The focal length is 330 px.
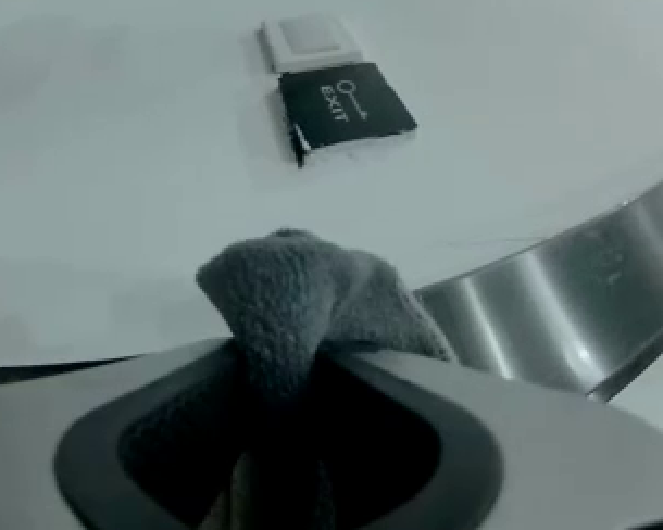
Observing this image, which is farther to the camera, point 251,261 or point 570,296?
point 570,296

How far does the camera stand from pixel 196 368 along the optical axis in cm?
8.4

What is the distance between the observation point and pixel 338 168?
19.9 cm

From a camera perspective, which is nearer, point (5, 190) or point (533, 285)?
point (533, 285)

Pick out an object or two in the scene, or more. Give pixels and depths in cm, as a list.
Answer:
- grey cloth [294,303]: 9.7 cm

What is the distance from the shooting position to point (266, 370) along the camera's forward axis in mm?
96

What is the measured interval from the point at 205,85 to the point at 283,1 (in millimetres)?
161

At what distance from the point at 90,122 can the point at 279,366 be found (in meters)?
0.250

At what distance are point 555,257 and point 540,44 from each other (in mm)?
273

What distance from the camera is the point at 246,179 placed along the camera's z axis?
192mm

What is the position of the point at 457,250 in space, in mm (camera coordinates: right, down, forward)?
(70, -6, 182)

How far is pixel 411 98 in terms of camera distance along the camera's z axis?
22.5cm

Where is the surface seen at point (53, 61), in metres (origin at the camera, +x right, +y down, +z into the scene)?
(-0.305, -0.206, 0.232)

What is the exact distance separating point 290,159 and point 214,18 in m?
0.217

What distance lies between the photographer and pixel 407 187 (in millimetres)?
196

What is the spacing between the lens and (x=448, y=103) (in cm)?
22.5

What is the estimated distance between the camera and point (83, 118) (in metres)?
0.204

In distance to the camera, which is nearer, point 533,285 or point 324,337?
point 324,337
